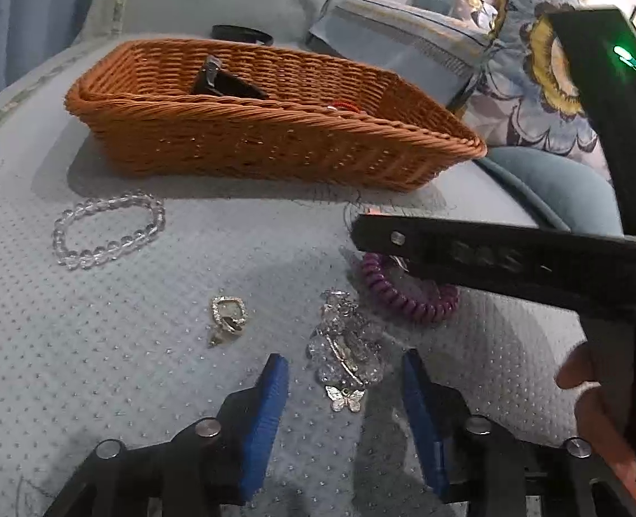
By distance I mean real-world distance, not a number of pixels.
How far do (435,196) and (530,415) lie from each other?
0.657 ft

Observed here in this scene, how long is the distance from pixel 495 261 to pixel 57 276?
0.583ft

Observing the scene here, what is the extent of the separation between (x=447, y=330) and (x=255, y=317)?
97 mm

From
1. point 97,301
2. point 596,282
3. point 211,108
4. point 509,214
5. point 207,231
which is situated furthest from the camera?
point 509,214

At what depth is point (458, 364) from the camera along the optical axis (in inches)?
5.97

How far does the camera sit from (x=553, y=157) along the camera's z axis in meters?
0.400

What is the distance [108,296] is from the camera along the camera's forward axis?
0.428ft

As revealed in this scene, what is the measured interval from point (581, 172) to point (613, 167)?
444 millimetres

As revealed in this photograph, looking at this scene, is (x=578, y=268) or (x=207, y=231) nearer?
(x=578, y=268)

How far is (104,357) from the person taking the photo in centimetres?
11.1

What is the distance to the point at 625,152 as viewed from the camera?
66 millimetres

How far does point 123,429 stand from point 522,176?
1.604ft

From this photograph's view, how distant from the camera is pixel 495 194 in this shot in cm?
37.3

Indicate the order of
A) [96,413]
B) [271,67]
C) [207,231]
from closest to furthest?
[96,413], [207,231], [271,67]

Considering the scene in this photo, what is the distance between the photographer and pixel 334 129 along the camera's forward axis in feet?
0.589

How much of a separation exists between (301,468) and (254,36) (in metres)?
1.040

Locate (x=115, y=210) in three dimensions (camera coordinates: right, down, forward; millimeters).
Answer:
(-115, -28, 170)

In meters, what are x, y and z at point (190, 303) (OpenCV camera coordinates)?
(-0.055, 0.019, 0.141)

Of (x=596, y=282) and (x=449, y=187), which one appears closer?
(x=596, y=282)

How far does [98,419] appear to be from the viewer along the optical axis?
93 millimetres

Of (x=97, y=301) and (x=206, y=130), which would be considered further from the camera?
(x=206, y=130)

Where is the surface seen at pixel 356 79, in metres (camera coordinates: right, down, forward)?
(0.038, -0.194, 0.335)

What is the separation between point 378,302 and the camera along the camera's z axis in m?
0.169
